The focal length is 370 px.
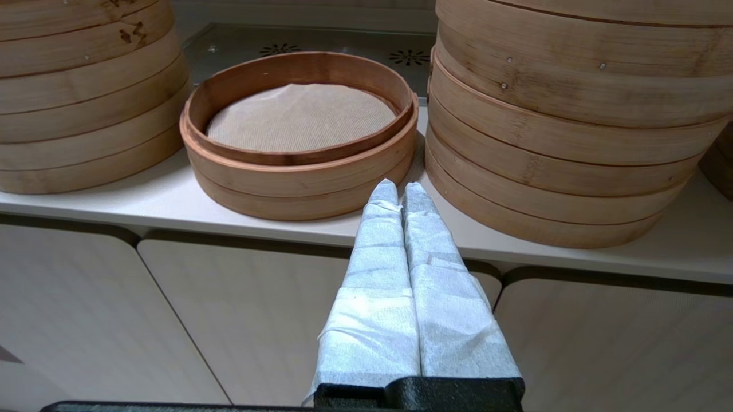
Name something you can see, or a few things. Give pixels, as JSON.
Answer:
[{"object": "single shallow steamer", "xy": [298, 142]}]

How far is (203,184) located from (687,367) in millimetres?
597

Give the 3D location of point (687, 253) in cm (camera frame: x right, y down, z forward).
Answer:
(30.3, 4.0, 34.8)

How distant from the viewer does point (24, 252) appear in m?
0.488

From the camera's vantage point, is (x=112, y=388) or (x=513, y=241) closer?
(x=513, y=241)

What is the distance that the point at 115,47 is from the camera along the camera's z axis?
381mm

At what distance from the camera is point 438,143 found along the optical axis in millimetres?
384

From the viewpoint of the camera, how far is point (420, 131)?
0.477m

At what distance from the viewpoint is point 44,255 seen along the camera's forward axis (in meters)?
0.487

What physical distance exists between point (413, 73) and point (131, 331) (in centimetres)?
65.9

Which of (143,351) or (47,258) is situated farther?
(143,351)

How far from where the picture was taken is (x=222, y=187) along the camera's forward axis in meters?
0.383

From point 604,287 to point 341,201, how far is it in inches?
10.73

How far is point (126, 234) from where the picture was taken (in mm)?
442

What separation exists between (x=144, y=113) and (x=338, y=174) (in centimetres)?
25.9

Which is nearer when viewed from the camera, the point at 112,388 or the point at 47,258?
the point at 47,258

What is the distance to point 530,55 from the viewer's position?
10.36 inches

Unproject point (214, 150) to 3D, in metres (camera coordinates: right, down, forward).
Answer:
(-0.148, -0.059, 0.360)
